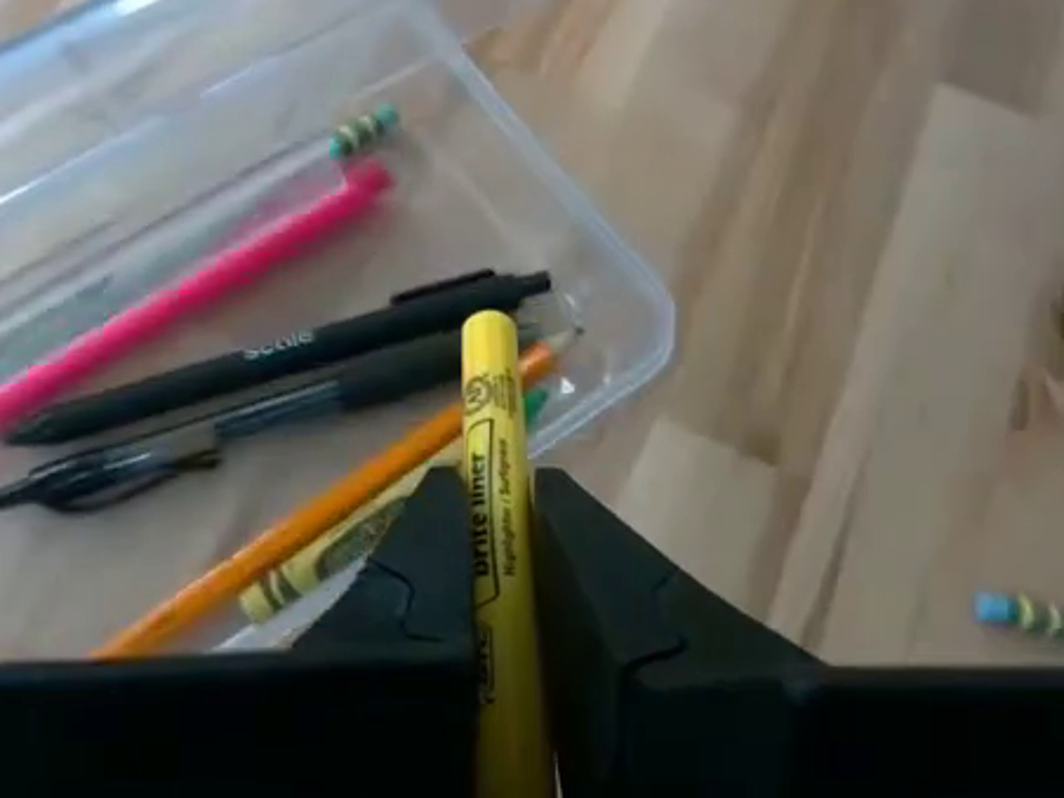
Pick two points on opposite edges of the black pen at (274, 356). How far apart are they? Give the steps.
Real size ≈ 14.6 cm
Endpoints: (7, 435), (549, 276)
Size in the image = √((549 - 7)² + (435 - 276)²) = 565 px
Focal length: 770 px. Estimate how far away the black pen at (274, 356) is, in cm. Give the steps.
Distance = focal length × real size / size in the image = 770 × 14.6 / 565 = 19.9 cm
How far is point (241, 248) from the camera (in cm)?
20.8
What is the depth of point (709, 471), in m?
0.198
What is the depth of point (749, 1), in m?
0.251
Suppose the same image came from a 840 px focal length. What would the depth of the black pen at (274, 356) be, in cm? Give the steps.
Distance = focal length × real size / size in the image = 840 × 14.6 / 565 = 21.7 cm
